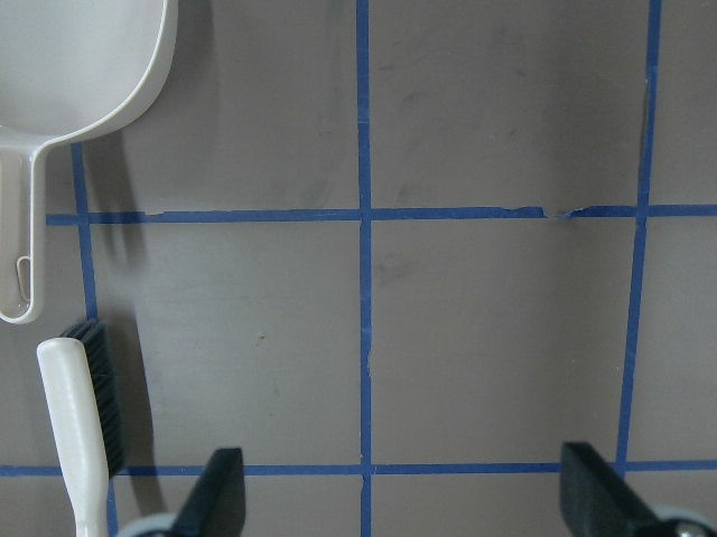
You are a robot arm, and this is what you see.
> The brush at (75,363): left or right of the hand?
left
> Identify whether the dustpan is left or right of the gripper in the image.
left
> How far in front of the end effector tip, along its axis, is the brush? Measure in inches. Digits only.
10.0
> Find how much the dustpan is above or below the end effector axis, per the wrist camera. Measure in inches. Digits only. Use signs: + is down.
-7.9
